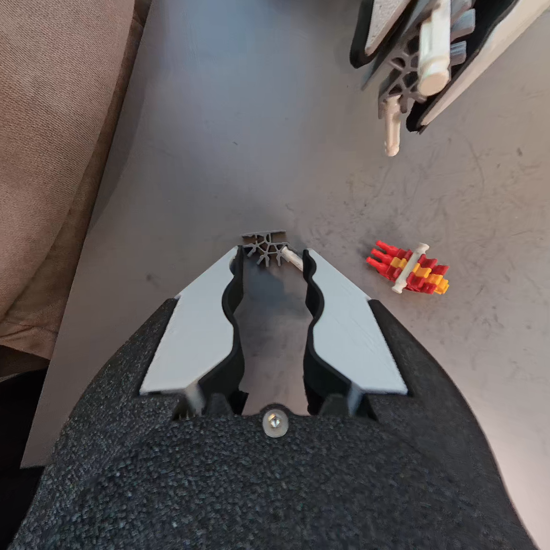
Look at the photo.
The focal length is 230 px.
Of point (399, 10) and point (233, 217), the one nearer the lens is point (399, 10).
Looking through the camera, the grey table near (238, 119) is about 154 mm away.
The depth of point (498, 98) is 154 mm.
